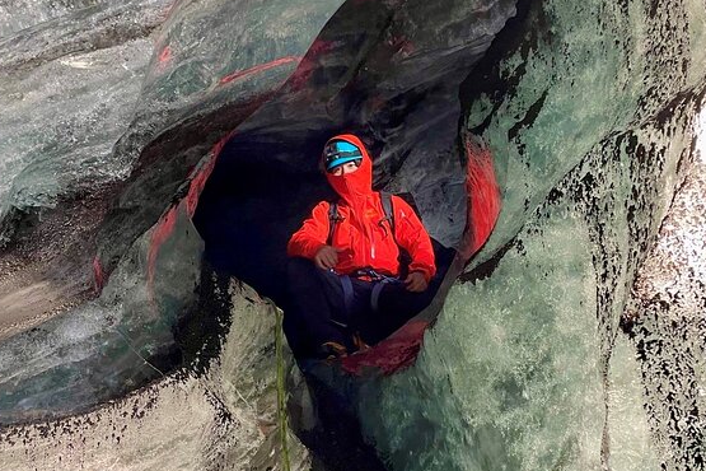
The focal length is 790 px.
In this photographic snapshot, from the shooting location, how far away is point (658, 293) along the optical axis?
917 millimetres

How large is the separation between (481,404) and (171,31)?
2.58ft

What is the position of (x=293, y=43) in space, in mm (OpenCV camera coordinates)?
(-114, -365, 1506)

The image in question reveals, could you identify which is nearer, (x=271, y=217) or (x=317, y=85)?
(x=317, y=85)

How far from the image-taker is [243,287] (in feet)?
5.37

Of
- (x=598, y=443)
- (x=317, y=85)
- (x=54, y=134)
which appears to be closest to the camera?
(x=598, y=443)

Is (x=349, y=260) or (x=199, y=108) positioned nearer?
(x=199, y=108)

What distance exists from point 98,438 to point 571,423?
75 cm

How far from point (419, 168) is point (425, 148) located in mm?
86

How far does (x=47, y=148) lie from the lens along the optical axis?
1.27 meters

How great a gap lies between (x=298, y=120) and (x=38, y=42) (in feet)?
3.56

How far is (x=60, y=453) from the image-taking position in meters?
1.28

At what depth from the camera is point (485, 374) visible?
1260 mm

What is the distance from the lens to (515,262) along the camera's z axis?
4.02ft

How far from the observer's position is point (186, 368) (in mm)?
1407

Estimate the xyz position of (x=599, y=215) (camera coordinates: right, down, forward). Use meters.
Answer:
(0.34, -0.03, 1.06)

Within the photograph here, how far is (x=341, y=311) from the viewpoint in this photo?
2.16 metres

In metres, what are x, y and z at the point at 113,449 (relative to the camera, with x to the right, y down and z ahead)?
(-0.39, 0.35, 1.29)

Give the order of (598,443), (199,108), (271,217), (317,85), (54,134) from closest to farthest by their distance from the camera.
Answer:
(598,443) < (54,134) < (199,108) < (317,85) < (271,217)

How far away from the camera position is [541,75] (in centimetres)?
141

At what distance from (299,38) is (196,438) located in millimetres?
758

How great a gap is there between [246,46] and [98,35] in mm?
292

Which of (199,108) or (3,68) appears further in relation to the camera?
(199,108)
